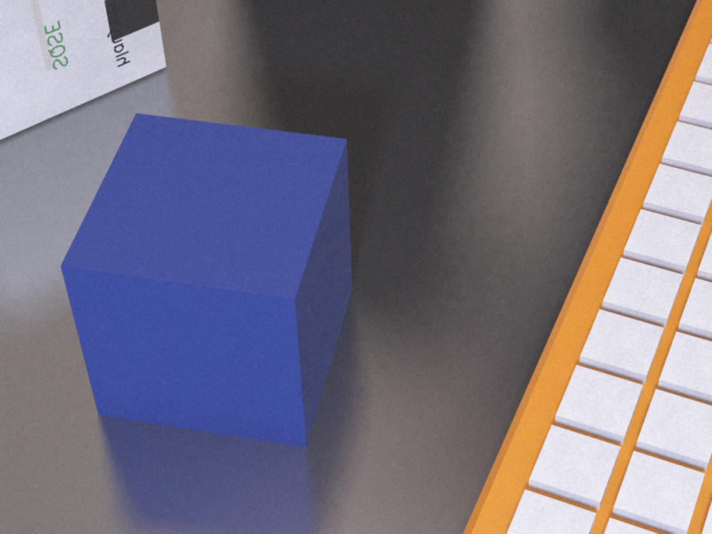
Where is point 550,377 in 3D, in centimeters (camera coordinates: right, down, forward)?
(4.6, 2.6, 32.6)

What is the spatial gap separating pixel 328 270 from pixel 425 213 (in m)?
0.065

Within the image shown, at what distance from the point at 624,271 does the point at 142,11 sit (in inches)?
6.58

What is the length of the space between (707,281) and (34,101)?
0.201 m

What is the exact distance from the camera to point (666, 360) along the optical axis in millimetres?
325

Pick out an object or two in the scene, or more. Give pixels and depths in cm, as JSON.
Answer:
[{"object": "block", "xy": [214, 277], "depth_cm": 29.8}]

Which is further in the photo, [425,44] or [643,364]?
[425,44]

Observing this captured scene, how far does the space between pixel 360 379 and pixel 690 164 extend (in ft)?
0.356

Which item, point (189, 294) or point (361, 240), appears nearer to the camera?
point (189, 294)

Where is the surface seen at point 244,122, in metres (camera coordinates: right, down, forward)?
(-0.033, -0.043, 0.414)

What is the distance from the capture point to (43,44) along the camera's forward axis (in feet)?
1.310

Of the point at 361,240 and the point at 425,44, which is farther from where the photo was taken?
the point at 425,44

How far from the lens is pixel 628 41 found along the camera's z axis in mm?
438

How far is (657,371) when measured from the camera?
326 millimetres

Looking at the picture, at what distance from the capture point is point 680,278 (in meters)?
0.343

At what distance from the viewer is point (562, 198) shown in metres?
0.389

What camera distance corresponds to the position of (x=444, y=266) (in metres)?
0.371

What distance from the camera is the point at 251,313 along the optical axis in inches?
11.77
